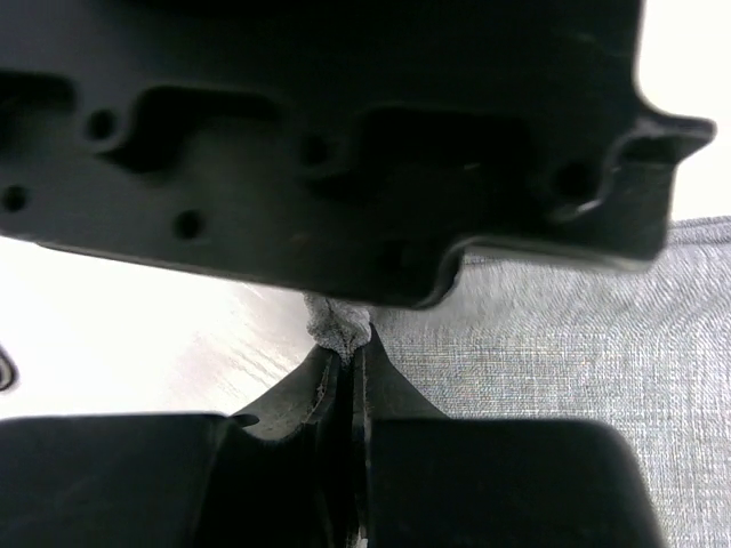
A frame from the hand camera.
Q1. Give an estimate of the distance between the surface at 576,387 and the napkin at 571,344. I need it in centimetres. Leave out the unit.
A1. 1.5

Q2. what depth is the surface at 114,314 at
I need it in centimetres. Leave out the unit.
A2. 16.0

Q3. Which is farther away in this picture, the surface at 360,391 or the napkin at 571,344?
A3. napkin at 571,344

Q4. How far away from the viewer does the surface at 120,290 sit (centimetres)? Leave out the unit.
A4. 16.0

